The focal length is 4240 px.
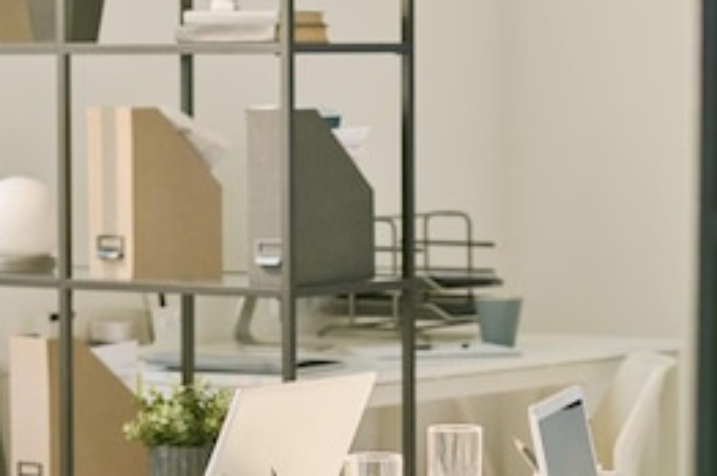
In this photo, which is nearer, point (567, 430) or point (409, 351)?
point (567, 430)

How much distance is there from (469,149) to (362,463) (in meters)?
5.94

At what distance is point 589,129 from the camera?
35.7 ft

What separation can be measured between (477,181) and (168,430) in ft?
10.2

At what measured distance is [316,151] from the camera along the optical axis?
7.85 meters

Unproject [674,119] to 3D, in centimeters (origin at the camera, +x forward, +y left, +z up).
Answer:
(1061, -79, 30)

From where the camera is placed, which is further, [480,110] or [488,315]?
[480,110]

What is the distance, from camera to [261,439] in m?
5.13

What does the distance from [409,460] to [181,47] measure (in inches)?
41.5

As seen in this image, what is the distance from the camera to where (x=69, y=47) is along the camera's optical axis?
818 cm

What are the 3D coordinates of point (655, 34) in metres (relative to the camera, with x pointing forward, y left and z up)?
(10.68, -0.75, 0.51)

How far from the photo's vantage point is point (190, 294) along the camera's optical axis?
8.01 m

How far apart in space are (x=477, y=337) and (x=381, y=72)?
1070 millimetres

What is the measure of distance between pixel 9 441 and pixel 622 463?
127cm

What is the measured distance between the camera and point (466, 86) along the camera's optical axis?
10.9 m

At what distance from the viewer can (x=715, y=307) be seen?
2.05 meters

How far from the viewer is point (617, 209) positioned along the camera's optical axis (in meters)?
10.8

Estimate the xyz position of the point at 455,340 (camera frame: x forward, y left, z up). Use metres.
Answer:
(9.52, -0.22, -0.23)

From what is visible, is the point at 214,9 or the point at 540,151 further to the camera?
the point at 540,151

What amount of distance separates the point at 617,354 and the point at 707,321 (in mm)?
7572

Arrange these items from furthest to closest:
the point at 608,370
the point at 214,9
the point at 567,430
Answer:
the point at 608,370 → the point at 214,9 → the point at 567,430

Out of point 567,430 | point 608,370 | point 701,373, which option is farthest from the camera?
point 608,370

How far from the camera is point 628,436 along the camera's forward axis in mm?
8806
